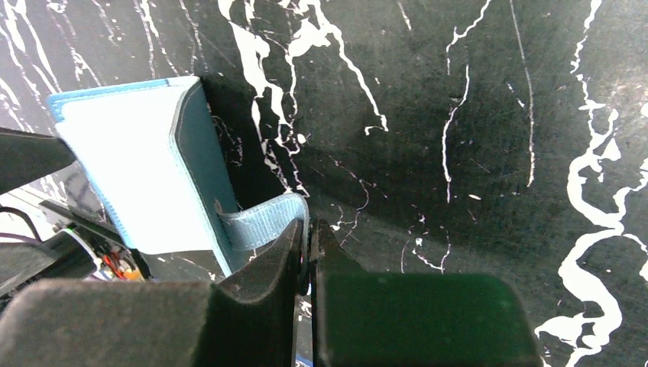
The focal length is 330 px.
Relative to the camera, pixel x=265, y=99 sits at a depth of 0.155 m.
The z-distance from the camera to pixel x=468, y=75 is 0.108 m.
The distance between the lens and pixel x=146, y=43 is 0.176 m.
